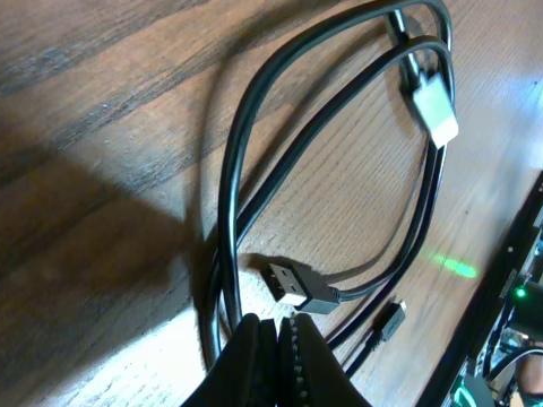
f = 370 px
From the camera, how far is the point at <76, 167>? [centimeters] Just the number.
6.8
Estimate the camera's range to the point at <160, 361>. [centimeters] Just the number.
9.7
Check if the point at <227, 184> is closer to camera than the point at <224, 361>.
no
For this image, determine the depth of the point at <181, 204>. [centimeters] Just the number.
8.7
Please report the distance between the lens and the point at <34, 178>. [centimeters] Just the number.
6.3
